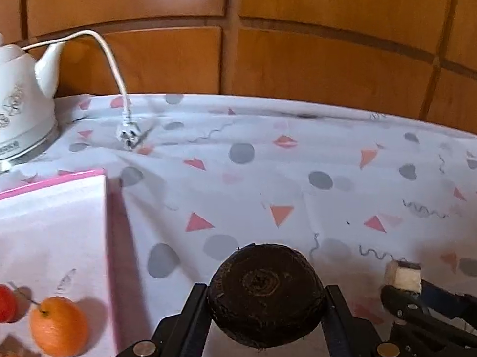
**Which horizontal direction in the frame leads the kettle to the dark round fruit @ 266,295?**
right

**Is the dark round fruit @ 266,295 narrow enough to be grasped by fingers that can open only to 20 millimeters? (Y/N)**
N.

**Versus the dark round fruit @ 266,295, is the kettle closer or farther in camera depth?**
farther

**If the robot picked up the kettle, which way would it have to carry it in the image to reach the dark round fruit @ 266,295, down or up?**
down

